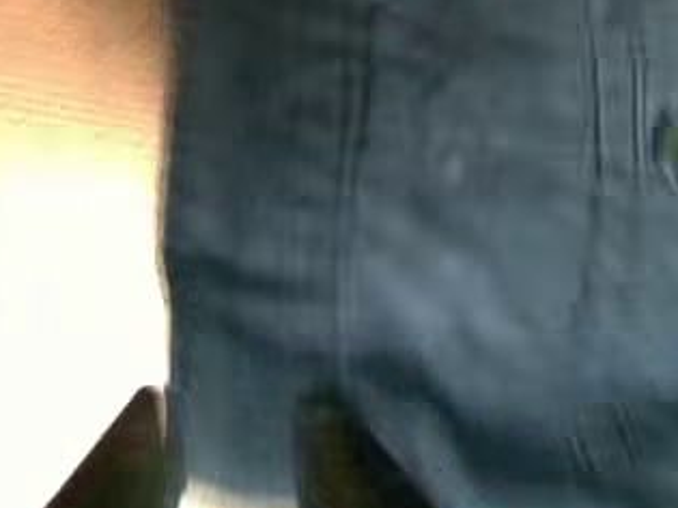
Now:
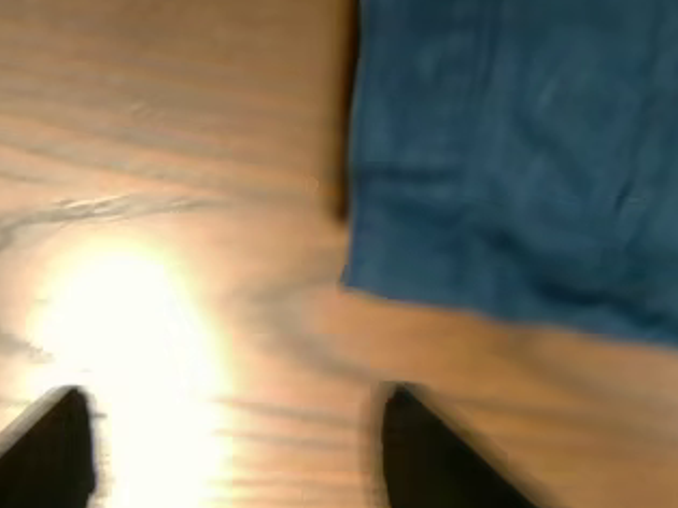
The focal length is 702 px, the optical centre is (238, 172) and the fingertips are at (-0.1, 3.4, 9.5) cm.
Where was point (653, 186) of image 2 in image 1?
[620, 298]
